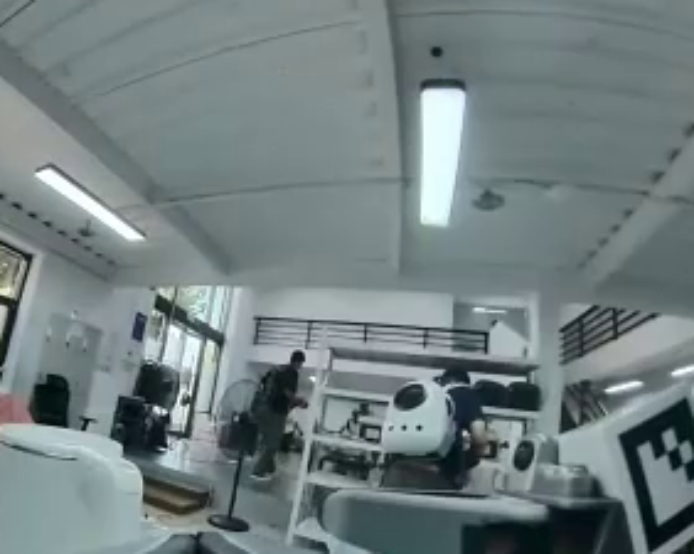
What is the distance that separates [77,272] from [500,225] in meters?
4.615

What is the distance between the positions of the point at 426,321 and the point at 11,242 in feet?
23.184

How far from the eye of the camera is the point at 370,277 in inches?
160.17

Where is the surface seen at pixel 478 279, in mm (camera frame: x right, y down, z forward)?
(1312, 1, 3962)

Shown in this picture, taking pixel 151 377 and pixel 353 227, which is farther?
pixel 151 377

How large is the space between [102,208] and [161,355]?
3.170m

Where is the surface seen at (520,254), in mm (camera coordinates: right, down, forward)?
(1654, -242, 3770)

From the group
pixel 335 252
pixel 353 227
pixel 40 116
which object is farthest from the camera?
pixel 335 252

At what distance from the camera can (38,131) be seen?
2.104m

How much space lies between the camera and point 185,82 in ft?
6.512

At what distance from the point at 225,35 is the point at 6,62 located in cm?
126.2

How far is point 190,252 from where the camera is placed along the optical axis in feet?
13.547

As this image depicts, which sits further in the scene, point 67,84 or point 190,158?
point 190,158

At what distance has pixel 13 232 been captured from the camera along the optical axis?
2.945m

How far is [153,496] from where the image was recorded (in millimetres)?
2784

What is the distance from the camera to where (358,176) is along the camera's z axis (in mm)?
2862

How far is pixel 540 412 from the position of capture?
313.1cm

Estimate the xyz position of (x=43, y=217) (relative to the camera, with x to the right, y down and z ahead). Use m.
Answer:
(-3.208, -0.840, 3.222)

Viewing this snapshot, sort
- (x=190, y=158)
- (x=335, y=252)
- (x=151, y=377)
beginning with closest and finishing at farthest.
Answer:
(x=190, y=158)
(x=335, y=252)
(x=151, y=377)

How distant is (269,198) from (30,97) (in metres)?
1.927

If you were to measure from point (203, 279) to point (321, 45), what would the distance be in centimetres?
309.7

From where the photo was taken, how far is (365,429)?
319.2 cm
